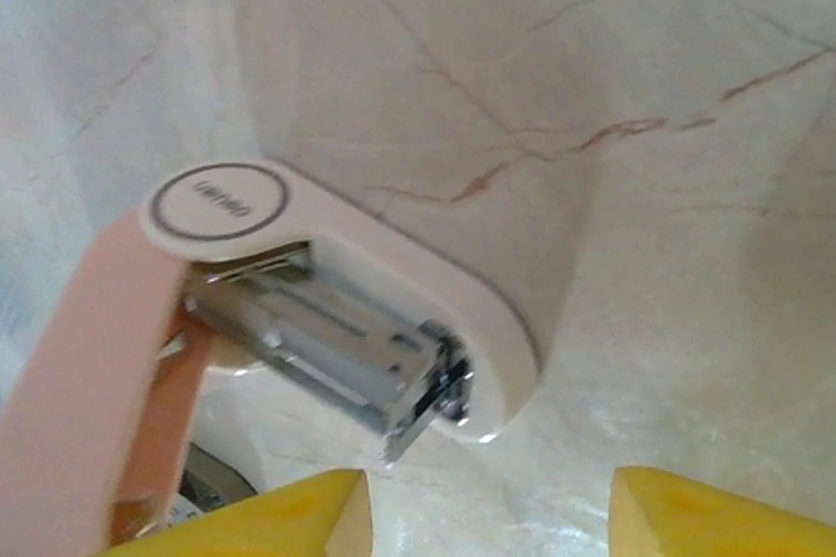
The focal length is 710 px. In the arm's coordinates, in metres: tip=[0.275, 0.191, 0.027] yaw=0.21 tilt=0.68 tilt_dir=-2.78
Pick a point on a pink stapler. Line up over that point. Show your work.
Pink stapler: pixel (242, 251)
Spot straight below the gripper: (562, 423)
Offset right in the image ~ -0.042 m
Offset up in the image ~ 0.024 m
Image right, in the arm's axes = (cos(yaw), sin(yaw)) = (cos(0.21), sin(0.21)) = (0.978, 0.208)
Image up, in the arm's axes = (-sin(yaw), cos(yaw)) = (-0.208, 0.978)
Move = offset right * image right + offset up * image up = -0.042 * (0.978, 0.208) + 0.024 * (-0.208, 0.978) = (-0.046, 0.015) m
Target = tip + move = (0.275, 0.191) + (-0.046, 0.015) = (0.229, 0.206) m
Length of the move = sqrt((-0.046)**2 + 0.015**2) = 0.048 m
Already lined up (within 0.02 m)? 0.048 >= 0.02, so no
